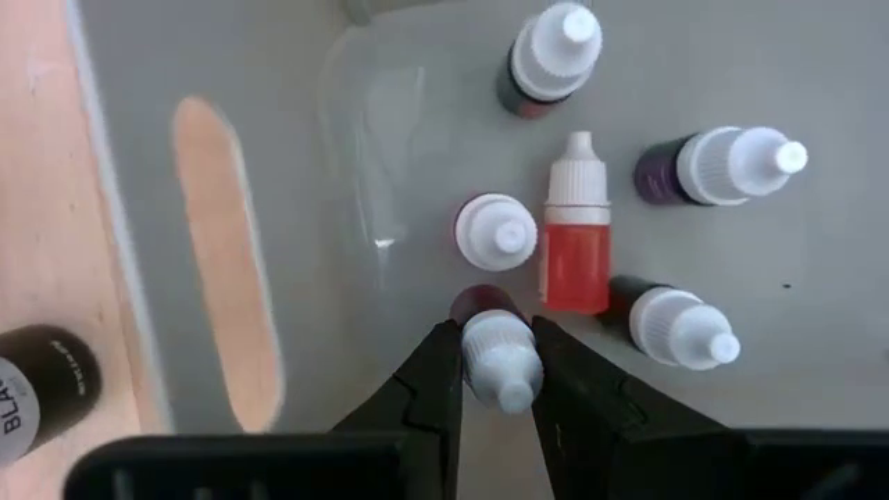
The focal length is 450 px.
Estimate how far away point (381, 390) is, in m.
0.070
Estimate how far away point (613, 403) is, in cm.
6.5
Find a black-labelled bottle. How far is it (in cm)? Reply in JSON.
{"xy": [34, 392], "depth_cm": 11.6}
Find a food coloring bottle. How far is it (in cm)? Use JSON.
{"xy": [496, 346], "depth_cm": 8.9}
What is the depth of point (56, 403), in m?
0.122
